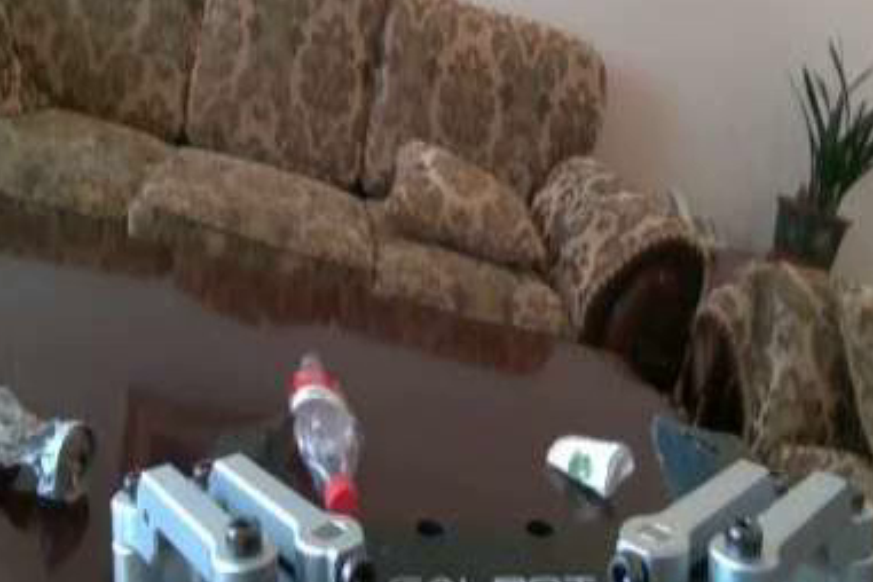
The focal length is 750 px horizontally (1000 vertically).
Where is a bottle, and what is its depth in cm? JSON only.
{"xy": [326, 431], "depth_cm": 84.7}
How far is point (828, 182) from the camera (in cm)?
274.1
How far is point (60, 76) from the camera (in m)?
2.197
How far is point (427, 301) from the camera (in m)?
1.815
